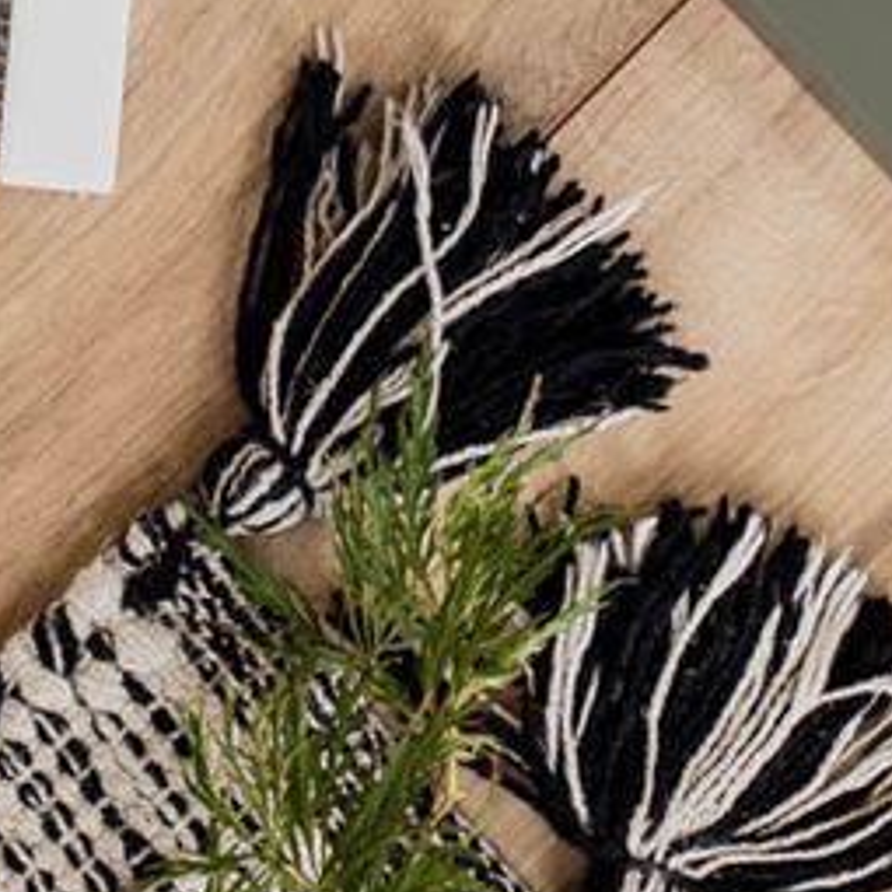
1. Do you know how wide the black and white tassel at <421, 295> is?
The width across the black and white tassel at <421, 295> works out to 8 cm.
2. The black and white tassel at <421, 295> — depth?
In this image, the depth of the black and white tassel at <421, 295> is roughly 102 cm.
